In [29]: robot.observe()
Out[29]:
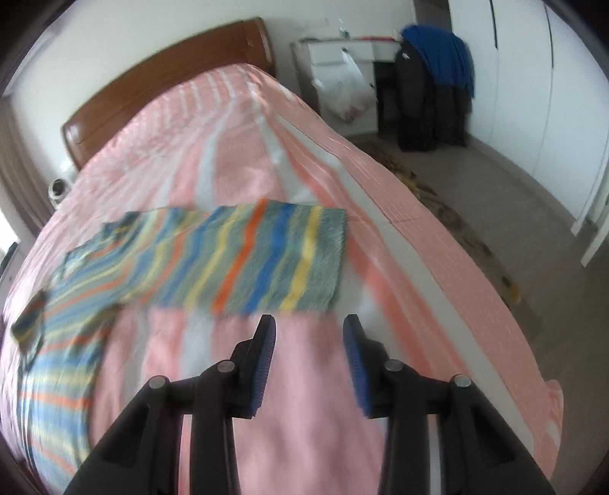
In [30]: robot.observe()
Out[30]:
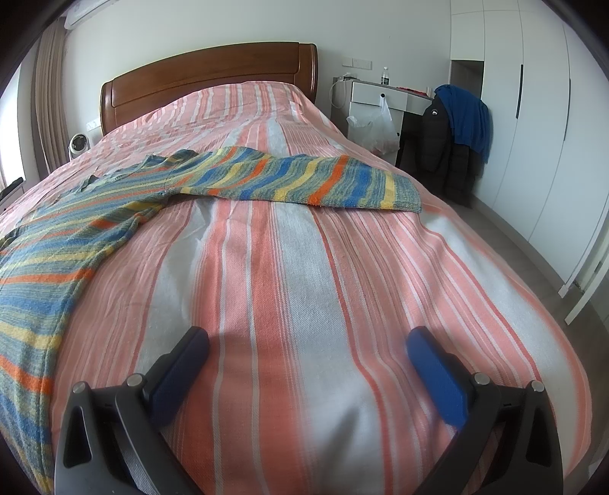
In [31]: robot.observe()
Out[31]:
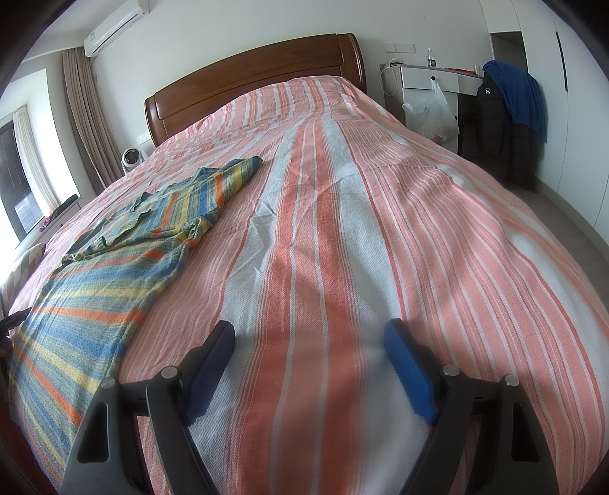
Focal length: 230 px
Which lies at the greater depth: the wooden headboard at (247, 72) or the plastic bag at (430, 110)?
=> The wooden headboard.
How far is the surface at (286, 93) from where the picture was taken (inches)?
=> 43 in.
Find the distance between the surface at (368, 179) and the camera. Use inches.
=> 8 in.
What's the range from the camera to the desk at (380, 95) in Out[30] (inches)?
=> 45 in.
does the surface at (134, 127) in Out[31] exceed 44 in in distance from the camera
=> Yep.
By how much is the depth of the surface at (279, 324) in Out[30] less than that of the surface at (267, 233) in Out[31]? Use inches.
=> 3 in.
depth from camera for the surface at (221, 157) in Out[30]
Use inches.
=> 11 in.
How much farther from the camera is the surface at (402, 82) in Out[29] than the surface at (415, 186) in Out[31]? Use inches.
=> 35 in.
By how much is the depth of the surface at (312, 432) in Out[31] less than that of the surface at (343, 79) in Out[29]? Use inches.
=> 39 in.
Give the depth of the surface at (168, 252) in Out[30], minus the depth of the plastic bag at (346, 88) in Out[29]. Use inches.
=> -38 in.
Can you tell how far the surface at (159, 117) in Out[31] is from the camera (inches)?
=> 55 in.
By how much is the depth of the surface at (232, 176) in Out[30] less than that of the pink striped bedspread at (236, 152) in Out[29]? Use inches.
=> 5 in.
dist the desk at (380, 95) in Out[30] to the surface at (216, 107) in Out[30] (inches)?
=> 39 in.
